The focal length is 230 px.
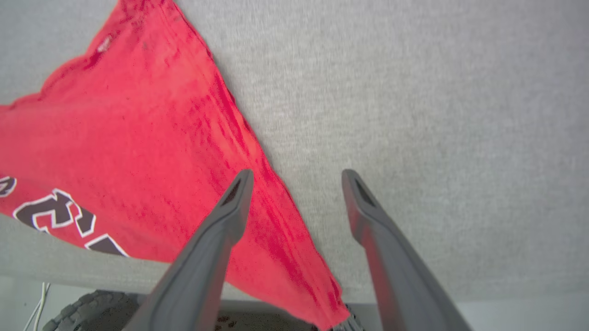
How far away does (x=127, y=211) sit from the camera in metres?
0.168

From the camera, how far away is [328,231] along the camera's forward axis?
162mm

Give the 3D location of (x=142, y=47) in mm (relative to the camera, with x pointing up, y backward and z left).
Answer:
(101, -193, 131)

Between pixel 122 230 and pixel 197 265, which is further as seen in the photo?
pixel 122 230

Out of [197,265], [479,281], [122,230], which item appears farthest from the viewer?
[122,230]

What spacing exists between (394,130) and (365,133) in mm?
19

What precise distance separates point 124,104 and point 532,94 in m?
0.296

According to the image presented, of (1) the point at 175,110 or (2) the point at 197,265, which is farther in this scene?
(1) the point at 175,110

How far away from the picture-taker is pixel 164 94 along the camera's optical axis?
0.175 m

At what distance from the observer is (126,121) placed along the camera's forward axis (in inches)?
6.89

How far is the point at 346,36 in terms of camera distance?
169mm

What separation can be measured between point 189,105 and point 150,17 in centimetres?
10.0

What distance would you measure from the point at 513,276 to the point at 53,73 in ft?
1.354

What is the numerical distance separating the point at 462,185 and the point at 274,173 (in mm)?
128

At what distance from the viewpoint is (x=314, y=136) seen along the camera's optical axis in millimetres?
163

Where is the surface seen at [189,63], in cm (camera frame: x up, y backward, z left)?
(7.9, -17.8, 8.2)

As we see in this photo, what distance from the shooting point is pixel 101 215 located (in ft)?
0.560

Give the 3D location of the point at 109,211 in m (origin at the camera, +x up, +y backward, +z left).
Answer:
(-0.038, -0.170, 0.141)

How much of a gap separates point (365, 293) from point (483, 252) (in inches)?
3.22

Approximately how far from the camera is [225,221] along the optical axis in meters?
0.078

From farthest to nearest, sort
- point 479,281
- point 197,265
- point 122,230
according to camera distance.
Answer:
point 122,230 → point 479,281 → point 197,265

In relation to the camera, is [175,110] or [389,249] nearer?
[389,249]

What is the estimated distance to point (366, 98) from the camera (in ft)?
0.525
